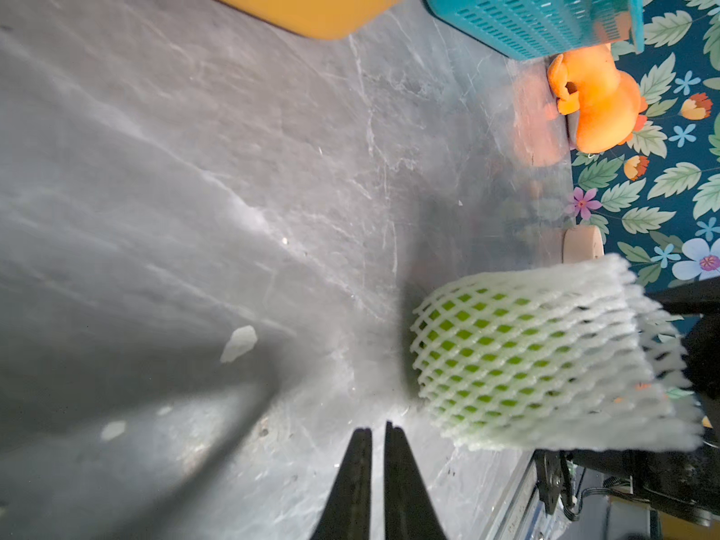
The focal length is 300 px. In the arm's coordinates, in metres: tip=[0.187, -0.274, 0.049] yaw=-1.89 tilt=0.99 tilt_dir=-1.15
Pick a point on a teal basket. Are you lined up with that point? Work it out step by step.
Teal basket: pixel (530, 29)
Where the gripper would land, going straight down: (311, 416)
Error right in the image ~ 0.160 m
Error up in the image ~ 0.247 m
Image right, in the arm's axes = (cos(yaw), sin(yaw)) = (cos(-1.89), sin(-1.89)) = (-0.314, -0.949)
Image up, in the arm's axes = (-sin(yaw), cos(yaw)) = (0.949, -0.314)
Move = error right * image right + error up * image up = 0.160 * (-0.314, -0.949) + 0.247 * (0.949, -0.314) = (0.184, -0.229) m
Goal = tip + move = (0.187, -0.274) + (0.184, -0.229) = (0.371, -0.503) m
Distance to move = sqrt(0.184**2 + (-0.229)**2) = 0.294 m
Lined up (within 0.02 m)? 0.294 >= 0.02, so no
